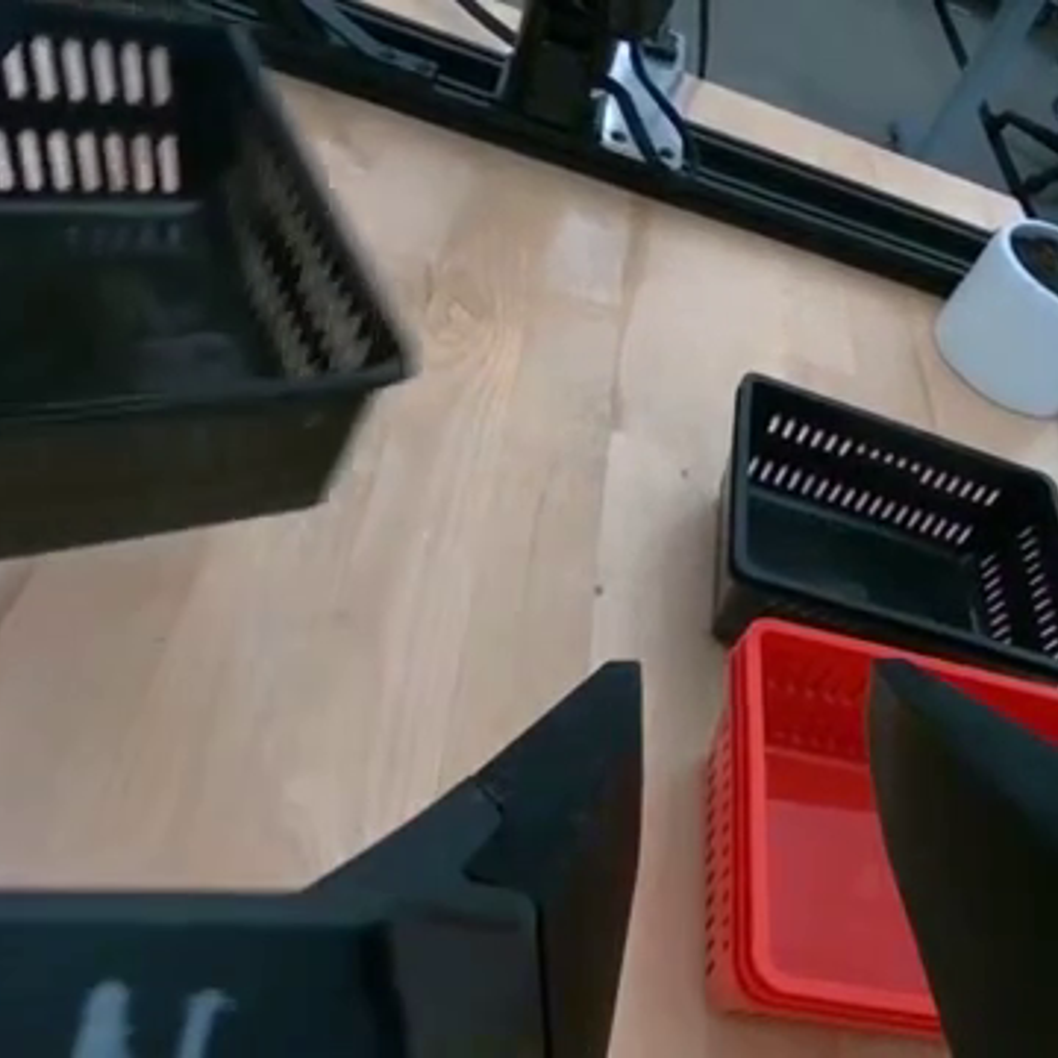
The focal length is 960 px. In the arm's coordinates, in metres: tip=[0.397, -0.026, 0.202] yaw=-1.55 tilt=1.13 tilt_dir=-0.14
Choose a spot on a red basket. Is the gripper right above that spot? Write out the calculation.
Red basket: at (824, 871)
Going straight down, the gripper lands: below the image
Gap right in the image ≈ 0.116 m
Gap up in the image ≈ 0.077 m
Image right, in the arm's axes = (cos(yaw), sin(yaw)) = (cos(-1.55), sin(-1.55)) = (0.021, -1.000)
Image up, in the arm's axes = (-sin(yaw), cos(yaw)) = (1.000, 0.021)
Move = gap right × image right + gap up × image up = 0.116 × (0.021, -1.000) + 0.077 × (1.000, 0.021) = (0.079, -0.114) m
Goal = tip + move = (0.397, -0.026) + (0.079, -0.114) = (0.476, -0.140) m
Distance to move = √(0.079² + (-0.114)²) = 0.139 m
Lined up (within 0.02 m)? 0.139 ≥ 0.02, so no
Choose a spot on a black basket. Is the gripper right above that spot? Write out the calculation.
Black basket: at (897, 530)
Going straight down, the gripper lands: below the image
Gap right in the image ≈ 0.170 m
Gap up in the image ≈ 0.246 m
Image right, in the arm's axes = (cos(yaw), sin(yaw)) = (cos(-1.55), sin(-1.55)) = (0.021, -1.000)
Image up, in the arm's axes = (-sin(yaw), cos(yaw)) = (1.000, 0.021)
Move = gap right × image right + gap up × image up = 0.170 × (0.021, -1.000) + 0.246 × (1.000, 0.021) = (0.250, -0.165) m
Goal = tip + move = (0.397, -0.026) + (0.250, -0.165) = (0.647, -0.191) m
Distance to move = √(0.250² + (-0.165)²) = 0.300 m
Lined up (within 0.02 m)? 0.300 ≥ 0.02, so no
